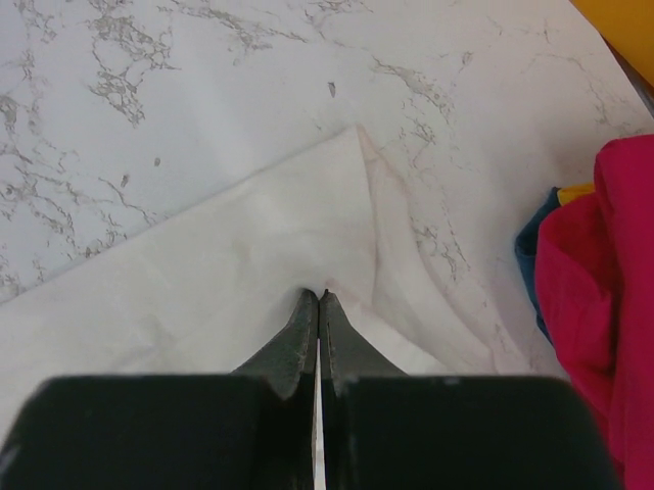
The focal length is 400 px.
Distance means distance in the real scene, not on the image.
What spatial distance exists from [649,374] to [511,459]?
242 mm

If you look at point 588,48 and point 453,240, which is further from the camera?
point 588,48

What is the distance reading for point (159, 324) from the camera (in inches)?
10.80

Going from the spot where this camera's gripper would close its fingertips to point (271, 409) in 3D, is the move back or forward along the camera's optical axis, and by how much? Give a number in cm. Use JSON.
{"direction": "back", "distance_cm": 10.7}

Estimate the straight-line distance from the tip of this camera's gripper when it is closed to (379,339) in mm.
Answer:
146

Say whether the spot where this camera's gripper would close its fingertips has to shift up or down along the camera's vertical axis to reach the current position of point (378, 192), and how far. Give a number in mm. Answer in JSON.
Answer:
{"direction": "up", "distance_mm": 60}

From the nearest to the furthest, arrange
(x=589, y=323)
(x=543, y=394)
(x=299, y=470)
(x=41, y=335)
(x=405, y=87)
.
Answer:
(x=543, y=394) < (x=299, y=470) < (x=589, y=323) < (x=41, y=335) < (x=405, y=87)

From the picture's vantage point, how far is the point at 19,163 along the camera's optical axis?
0.285 meters

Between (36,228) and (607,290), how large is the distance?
365 millimetres

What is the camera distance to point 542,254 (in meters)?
0.247

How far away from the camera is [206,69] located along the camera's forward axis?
30.3 cm

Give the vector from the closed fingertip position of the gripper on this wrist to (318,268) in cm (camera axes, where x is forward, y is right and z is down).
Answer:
(13.7, -0.3, -0.4)

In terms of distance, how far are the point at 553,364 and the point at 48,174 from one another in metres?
0.390

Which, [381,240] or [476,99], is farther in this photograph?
[476,99]

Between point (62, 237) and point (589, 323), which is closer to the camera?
point (589, 323)

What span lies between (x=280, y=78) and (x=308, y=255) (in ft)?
0.455

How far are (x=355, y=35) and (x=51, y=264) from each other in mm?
283

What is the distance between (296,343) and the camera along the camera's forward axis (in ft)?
0.312

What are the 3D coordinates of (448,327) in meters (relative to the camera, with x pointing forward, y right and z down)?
(0.286, 0.088, 0.058)

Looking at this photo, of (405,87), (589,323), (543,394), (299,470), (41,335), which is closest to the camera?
(543,394)

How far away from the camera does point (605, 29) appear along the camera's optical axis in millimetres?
325

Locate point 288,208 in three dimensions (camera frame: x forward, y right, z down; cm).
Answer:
(29.1, -2.6, -2.7)

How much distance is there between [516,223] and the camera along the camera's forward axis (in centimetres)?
30.0

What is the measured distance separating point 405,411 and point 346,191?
0.269 m

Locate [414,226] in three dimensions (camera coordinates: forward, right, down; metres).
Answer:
(0.295, 0.066, -0.015)

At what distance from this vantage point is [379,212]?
0.967 feet

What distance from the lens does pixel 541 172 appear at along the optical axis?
0.307m
